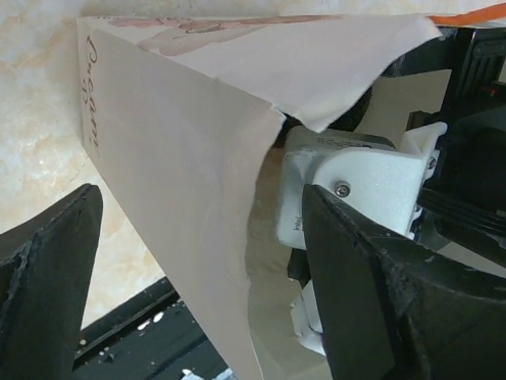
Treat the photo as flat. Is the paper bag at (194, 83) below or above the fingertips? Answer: In the photo, the paper bag at (194, 83) is above the fingertips.
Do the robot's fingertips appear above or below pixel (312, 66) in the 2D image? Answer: The robot's fingertips appear below pixel (312, 66) in the 2D image.
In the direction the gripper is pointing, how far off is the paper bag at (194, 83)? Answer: It's 0.028 meters.
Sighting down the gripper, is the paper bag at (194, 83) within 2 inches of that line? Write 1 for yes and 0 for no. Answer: 1
